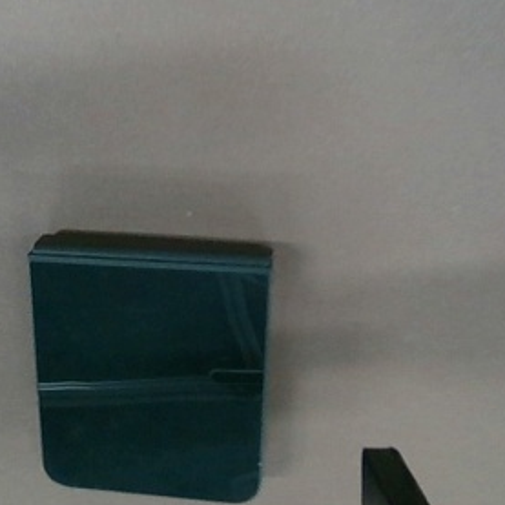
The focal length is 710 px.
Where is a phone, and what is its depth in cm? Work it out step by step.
Pixel: (148, 365)
Edges: (35, 361), (265, 372)
Span in pixels = √((265 − 35)² + (372 − 361)²) = 230 px
Physical span ≈ 6.7 cm
Depth = focal length × physical span ÷ span in pixels = 710 × 6.7 ÷ 230 = 20.7 cm
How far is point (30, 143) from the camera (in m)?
0.212
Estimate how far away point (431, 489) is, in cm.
23.0
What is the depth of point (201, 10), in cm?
19.5
